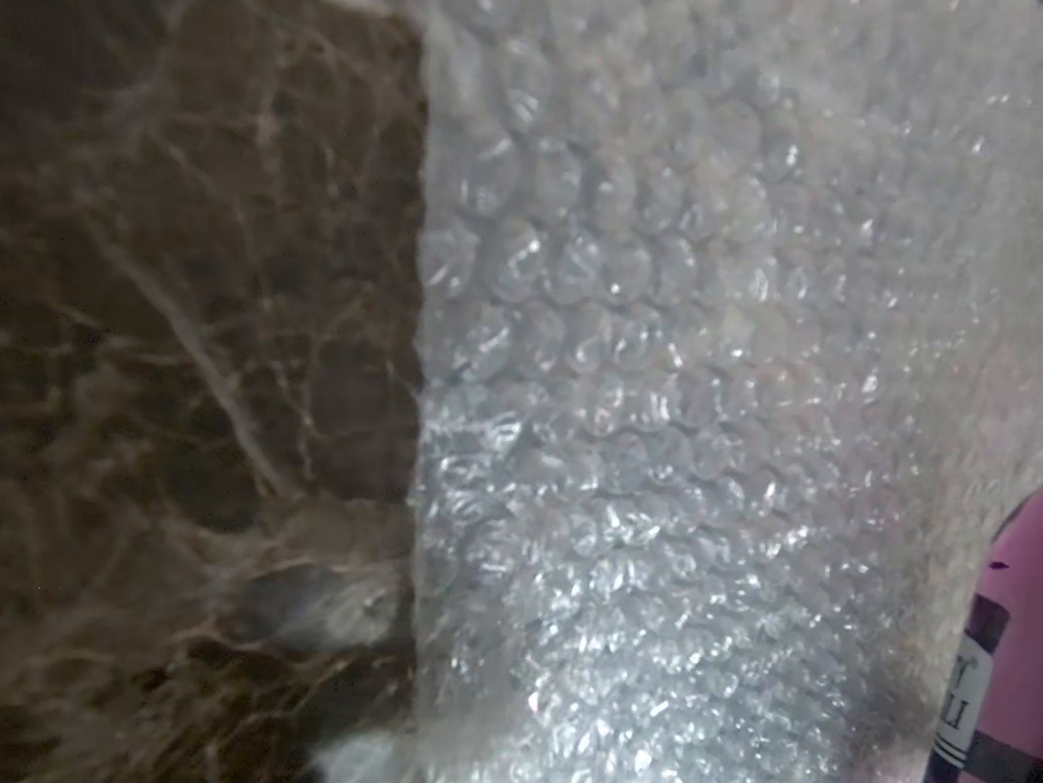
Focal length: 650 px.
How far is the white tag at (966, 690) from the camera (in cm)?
15.7
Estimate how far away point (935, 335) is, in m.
0.15
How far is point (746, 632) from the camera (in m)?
0.14
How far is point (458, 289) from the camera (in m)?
0.09
